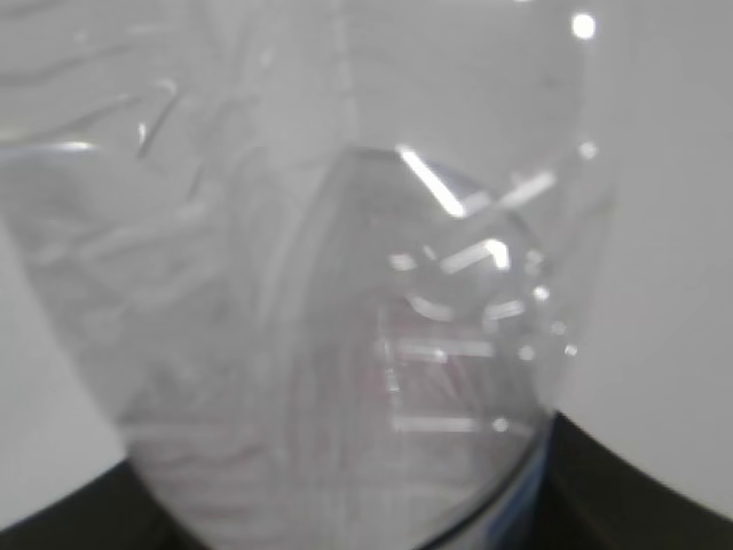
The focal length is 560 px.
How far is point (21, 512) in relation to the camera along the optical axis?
28.5cm

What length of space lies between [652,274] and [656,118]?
8.9 cm

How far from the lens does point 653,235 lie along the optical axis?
285 millimetres

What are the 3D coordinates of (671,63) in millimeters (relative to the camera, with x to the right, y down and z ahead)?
(167, -105, 312)

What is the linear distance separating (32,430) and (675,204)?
14.03 inches

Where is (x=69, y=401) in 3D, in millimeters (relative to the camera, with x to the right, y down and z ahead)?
(-174, 86, 330)

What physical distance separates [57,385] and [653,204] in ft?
1.12

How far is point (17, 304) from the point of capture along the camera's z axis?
29.9cm

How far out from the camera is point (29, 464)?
0.30m

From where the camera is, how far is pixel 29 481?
0.29 meters

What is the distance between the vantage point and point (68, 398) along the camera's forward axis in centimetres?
32.9

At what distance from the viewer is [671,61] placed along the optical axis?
12.31 inches

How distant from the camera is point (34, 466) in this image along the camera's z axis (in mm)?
301

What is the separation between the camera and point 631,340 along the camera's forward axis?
0.890 feet

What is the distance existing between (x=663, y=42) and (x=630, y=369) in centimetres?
18.4

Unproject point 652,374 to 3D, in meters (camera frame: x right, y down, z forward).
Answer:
(0.133, 0.056, 0.266)
